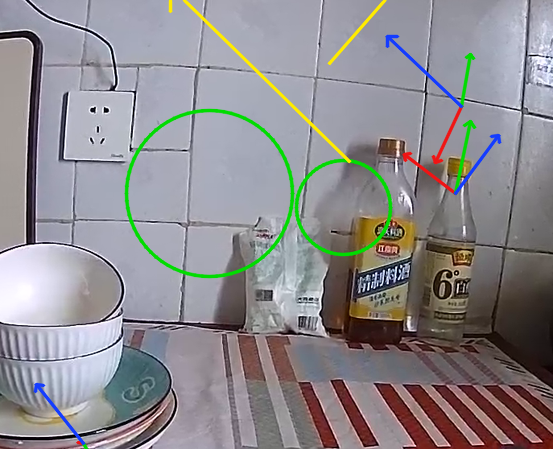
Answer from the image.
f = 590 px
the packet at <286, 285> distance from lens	76 centimeters
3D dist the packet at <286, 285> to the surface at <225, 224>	11 centimeters
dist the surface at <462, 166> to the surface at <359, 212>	15 centimeters
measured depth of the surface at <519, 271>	84 centimeters
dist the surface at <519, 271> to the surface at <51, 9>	75 centimeters
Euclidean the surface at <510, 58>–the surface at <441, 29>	11 centimeters
